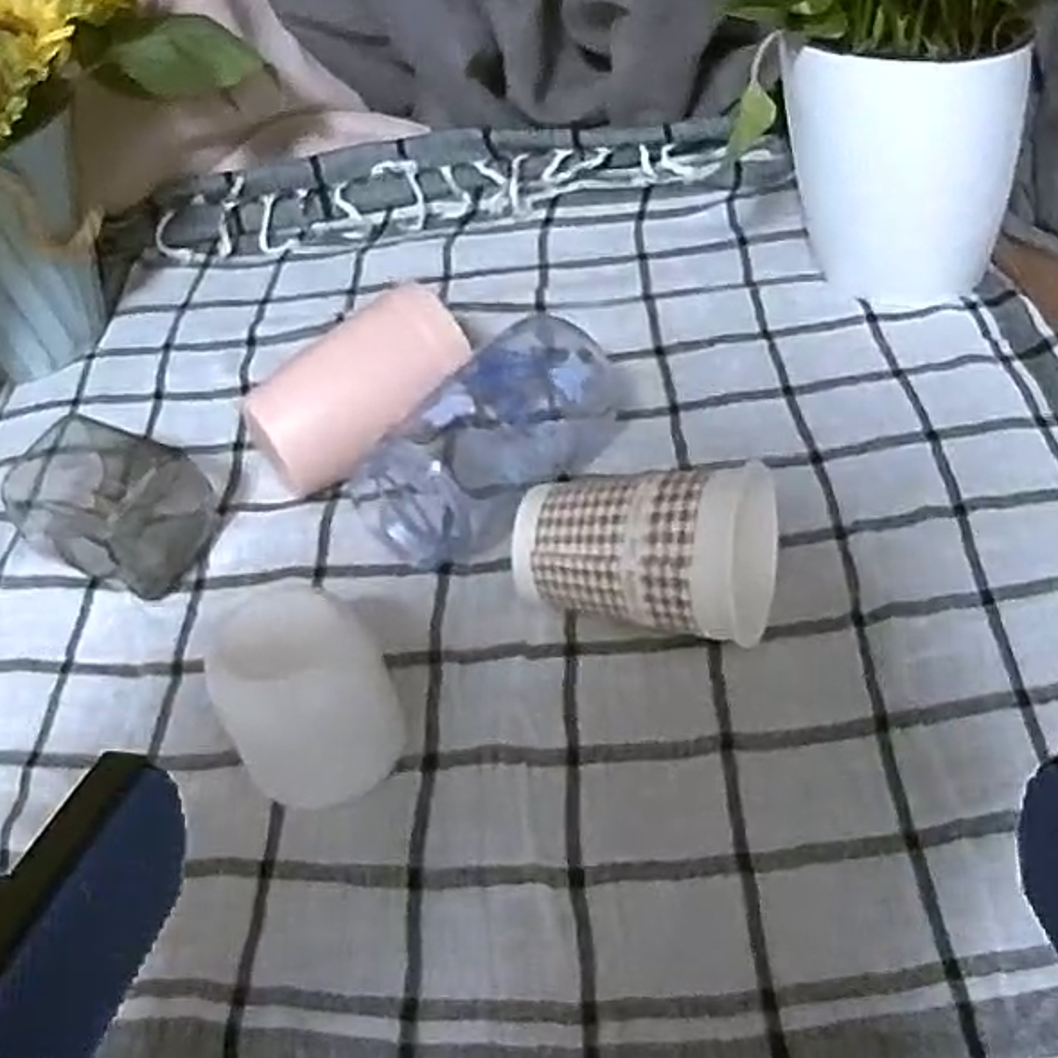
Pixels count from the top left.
<question>If a push sent the brown houndstooth paper cup at (658, 552) sliding toward the white cup at (299, 681), which direction would it head from the camera's viewpoint, right or left?</question>
<answer>Left</answer>
<question>Suppose a hand passes sideways just in front of the lens, blocking the white cup at (299, 681) earlier than the brown houndstooth paper cup at (658, 552). From which side, right or left, did it enter?</question>
<answer>Left</answer>
<question>If this image were displayed normally, would the white plant pot at (908, 155) show up on the right or left half?</question>
<answer>Right</answer>
